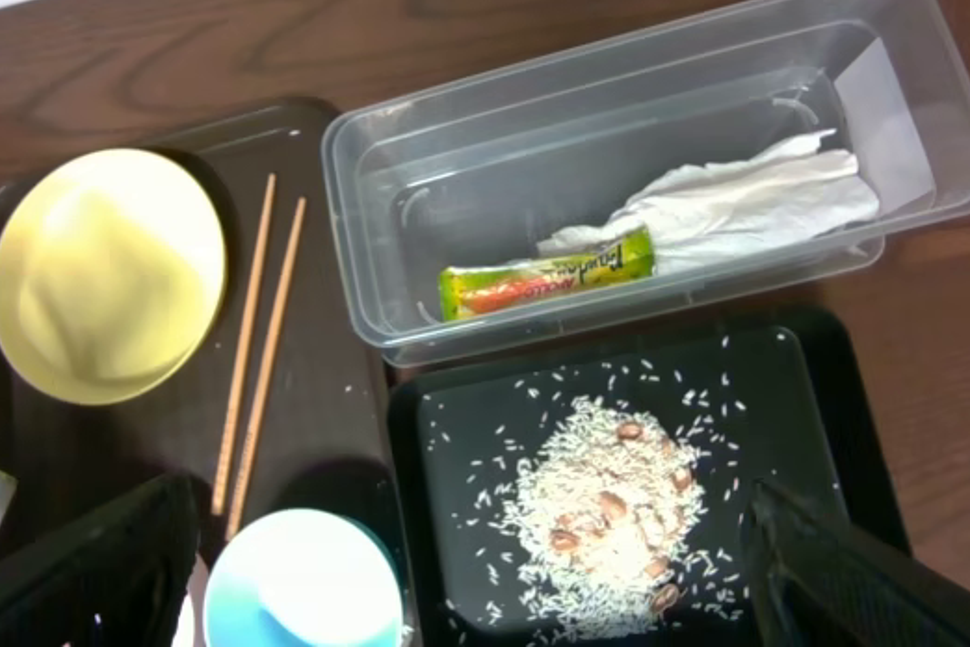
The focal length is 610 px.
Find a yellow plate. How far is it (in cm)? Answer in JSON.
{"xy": [108, 263], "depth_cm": 44.7}
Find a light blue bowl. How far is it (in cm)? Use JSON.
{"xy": [303, 590], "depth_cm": 38.2}
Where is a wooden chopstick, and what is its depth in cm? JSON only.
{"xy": [300, 218], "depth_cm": 42.9}
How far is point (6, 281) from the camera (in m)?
0.444
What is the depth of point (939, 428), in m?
0.353
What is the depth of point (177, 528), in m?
0.087
